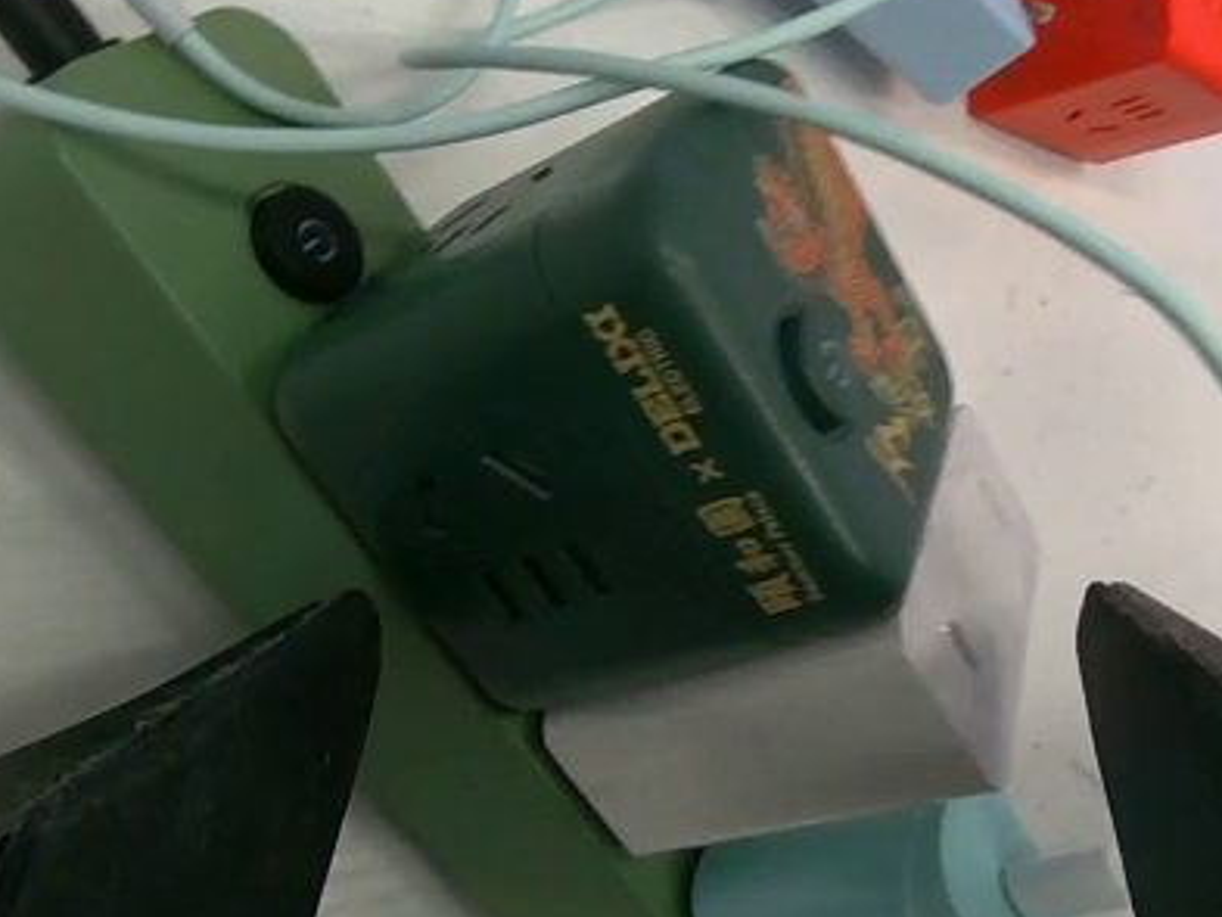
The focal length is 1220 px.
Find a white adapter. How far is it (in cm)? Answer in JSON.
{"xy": [878, 719], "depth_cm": 14.0}
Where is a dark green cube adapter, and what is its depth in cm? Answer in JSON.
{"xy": [629, 430], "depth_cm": 12.6}
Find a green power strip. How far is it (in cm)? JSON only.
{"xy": [97, 247], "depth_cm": 13.3}
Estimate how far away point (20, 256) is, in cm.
13.7
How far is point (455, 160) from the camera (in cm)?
20.8
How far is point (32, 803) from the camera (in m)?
0.085
